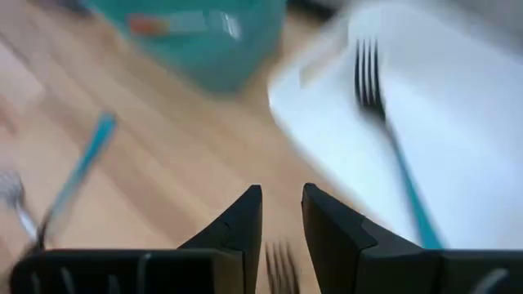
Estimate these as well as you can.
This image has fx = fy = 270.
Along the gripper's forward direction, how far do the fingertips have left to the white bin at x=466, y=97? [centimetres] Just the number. 11.6
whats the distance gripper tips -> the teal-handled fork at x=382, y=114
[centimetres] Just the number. 17.2
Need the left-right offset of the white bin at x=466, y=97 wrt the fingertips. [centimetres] right: 15.5
